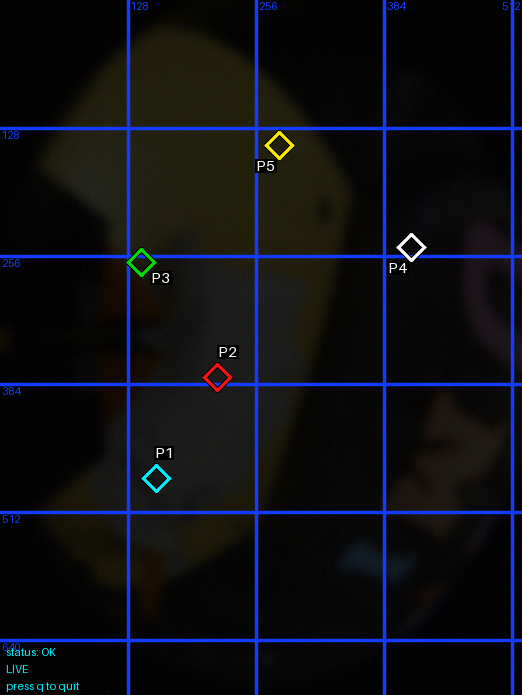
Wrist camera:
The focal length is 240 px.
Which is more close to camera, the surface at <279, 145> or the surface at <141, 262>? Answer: the surface at <141, 262>
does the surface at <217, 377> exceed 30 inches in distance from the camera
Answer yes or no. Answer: no
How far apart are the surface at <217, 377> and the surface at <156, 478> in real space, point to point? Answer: 6 inches
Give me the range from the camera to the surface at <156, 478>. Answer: 9 inches
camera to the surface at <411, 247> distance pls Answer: 14 inches
